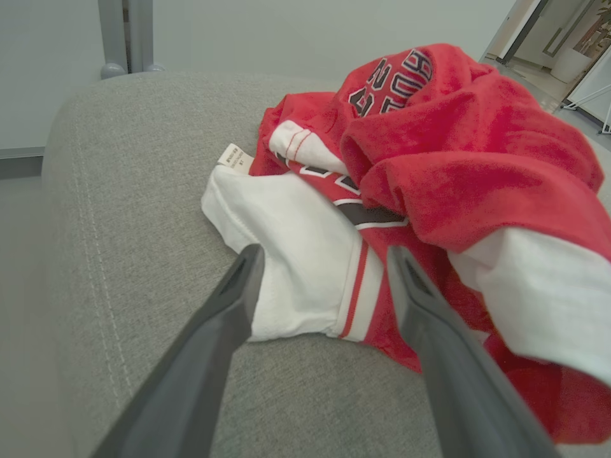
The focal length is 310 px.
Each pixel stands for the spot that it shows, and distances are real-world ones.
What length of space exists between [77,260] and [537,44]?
514.2cm

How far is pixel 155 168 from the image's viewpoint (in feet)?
0.764

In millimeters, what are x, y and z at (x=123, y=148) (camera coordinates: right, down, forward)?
(-142, -63, 245)

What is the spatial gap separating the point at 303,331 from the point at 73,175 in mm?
216

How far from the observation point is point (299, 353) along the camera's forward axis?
163 mm

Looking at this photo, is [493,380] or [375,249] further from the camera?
[375,249]

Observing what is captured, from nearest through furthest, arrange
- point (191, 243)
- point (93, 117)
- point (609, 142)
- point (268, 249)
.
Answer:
1. point (268, 249)
2. point (191, 243)
3. point (93, 117)
4. point (609, 142)

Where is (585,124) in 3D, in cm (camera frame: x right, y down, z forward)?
(272.7, -102.2, 287.9)

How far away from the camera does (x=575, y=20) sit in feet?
11.442

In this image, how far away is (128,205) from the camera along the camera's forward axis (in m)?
0.213

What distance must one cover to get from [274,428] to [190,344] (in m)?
0.099

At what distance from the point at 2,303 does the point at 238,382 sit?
0.503m

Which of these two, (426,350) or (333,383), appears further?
(333,383)

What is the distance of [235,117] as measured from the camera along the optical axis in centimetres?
29.2

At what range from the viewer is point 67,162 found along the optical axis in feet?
0.827

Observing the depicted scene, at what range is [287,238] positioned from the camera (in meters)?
0.165

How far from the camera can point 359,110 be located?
0.186m

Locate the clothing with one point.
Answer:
(448,159)
